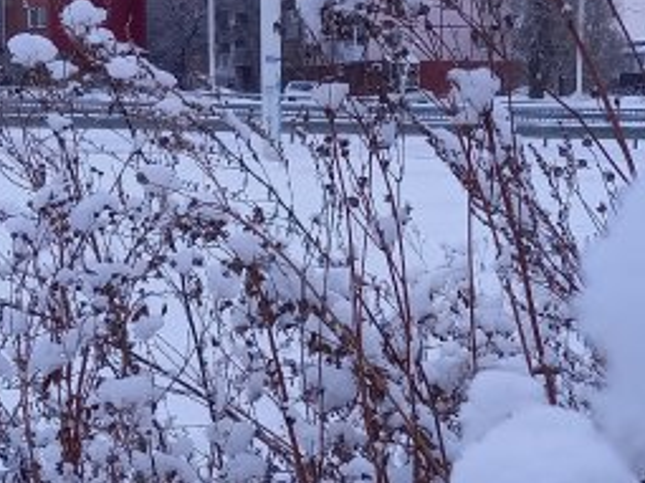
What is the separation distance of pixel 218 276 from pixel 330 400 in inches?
23.4

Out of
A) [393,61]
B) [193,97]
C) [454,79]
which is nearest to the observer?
[454,79]

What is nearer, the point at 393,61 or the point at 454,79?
the point at 454,79

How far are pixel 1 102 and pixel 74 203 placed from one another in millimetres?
912

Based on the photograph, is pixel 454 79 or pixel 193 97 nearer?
pixel 454 79

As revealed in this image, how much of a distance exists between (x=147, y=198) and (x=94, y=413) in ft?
1.83

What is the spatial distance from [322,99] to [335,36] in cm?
14

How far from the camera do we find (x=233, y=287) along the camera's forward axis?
2.96 meters

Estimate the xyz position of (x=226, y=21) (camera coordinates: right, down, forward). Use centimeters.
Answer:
(-425, -977, 5559)

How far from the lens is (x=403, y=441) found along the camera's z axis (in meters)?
2.59

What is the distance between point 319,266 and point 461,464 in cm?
223

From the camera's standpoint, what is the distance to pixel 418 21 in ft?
9.47

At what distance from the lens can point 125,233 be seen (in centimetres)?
363

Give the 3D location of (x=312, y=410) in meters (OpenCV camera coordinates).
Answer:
(-0.02, 0.40, 2.97)

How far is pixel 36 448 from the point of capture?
3.07m

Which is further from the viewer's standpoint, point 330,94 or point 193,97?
point 193,97

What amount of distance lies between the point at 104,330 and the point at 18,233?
36cm

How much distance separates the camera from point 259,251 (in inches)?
99.4

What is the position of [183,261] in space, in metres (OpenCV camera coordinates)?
(-0.32, 0.05, 2.89)

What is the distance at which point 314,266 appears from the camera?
3275 mm

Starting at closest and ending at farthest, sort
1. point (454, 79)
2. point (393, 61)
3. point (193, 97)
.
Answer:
point (454, 79) → point (393, 61) → point (193, 97)

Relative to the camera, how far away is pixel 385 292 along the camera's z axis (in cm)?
299

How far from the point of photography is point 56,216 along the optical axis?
2.94m
